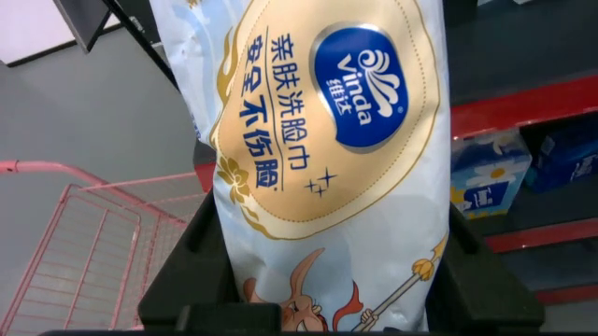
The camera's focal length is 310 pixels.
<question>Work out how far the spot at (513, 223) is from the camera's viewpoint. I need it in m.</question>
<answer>0.645 meters</answer>
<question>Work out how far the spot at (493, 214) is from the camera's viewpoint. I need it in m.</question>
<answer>0.649 meters</answer>
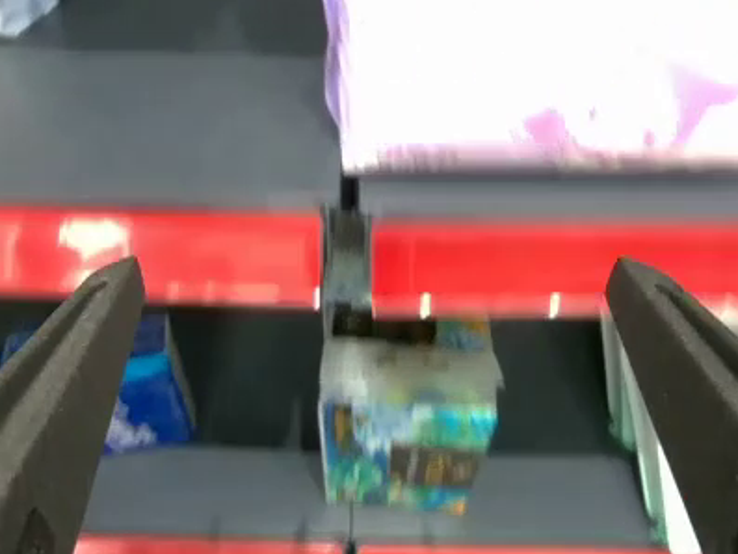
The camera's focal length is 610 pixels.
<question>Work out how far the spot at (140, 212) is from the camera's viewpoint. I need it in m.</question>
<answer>0.270 meters</answer>
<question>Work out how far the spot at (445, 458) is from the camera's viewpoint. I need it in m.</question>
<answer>0.505 meters</answer>
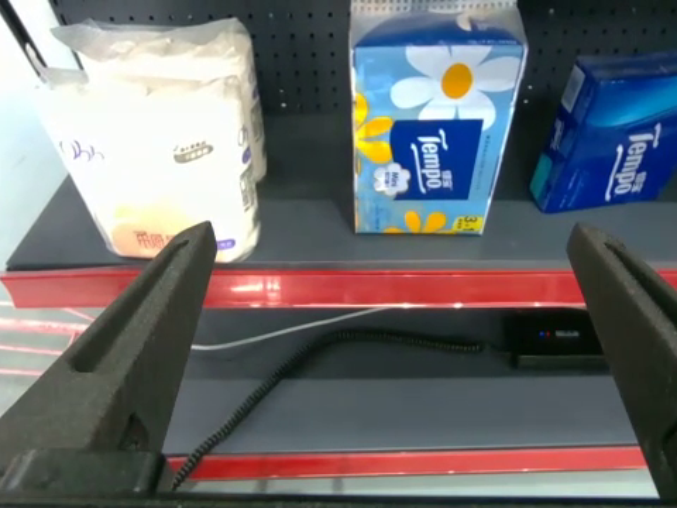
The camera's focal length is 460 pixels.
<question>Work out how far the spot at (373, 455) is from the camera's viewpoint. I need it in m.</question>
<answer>0.713 meters</answer>
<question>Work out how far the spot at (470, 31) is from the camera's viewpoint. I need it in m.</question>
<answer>0.352 meters</answer>
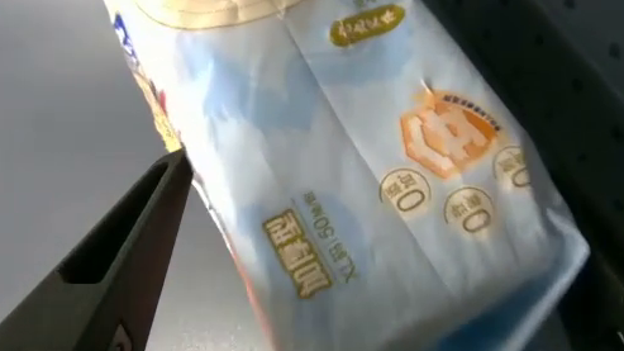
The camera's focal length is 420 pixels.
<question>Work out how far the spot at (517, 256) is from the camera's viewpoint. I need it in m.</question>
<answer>0.081 meters</answer>
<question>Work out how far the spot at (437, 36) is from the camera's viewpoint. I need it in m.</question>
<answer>0.104 meters</answer>
